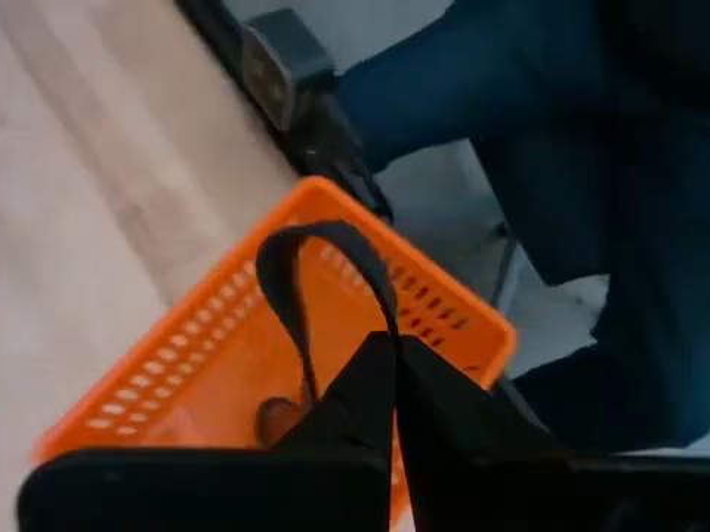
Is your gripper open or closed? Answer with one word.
Closed
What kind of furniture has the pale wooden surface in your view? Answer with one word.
Table
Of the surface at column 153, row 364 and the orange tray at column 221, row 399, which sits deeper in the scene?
The orange tray at column 221, row 399
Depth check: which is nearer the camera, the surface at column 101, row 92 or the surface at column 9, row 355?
The surface at column 9, row 355
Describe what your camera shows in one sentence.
A dark gripper holds a dark, looped strap above an orange plastic basket with holes in its sides on a pale wooden surface, next to a person in dark blue trousers.
